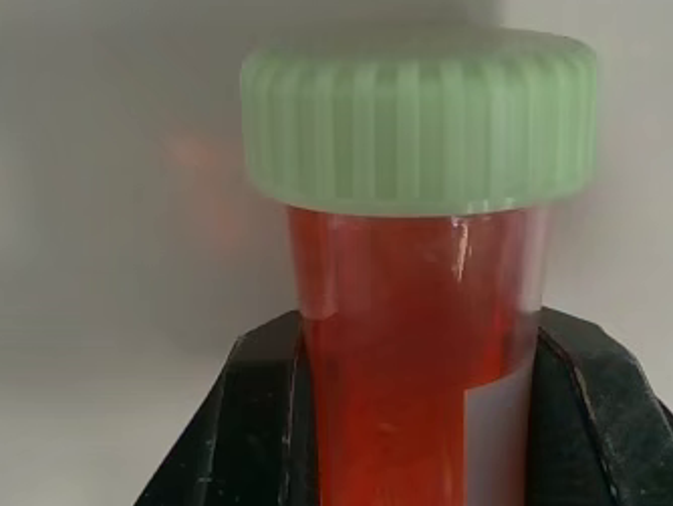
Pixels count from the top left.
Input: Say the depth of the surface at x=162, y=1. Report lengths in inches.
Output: The depth is 3.7in.
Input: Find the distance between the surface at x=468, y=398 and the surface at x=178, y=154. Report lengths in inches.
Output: ~1.9in
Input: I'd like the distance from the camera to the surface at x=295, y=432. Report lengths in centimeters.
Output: It's about 7.2cm away.
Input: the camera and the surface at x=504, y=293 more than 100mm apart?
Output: No.
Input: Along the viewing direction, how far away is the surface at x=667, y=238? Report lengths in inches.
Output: 4.0in or so.
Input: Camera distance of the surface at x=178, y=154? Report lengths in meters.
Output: 0.101m or so.
